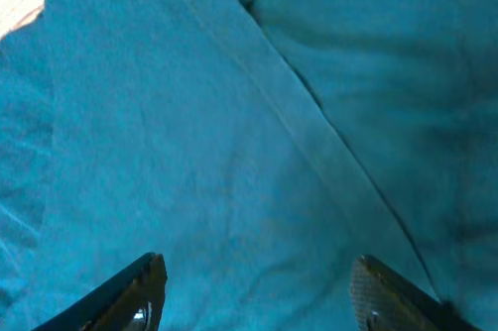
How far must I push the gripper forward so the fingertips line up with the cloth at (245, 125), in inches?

4

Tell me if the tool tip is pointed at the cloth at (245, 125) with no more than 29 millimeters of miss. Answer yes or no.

Yes

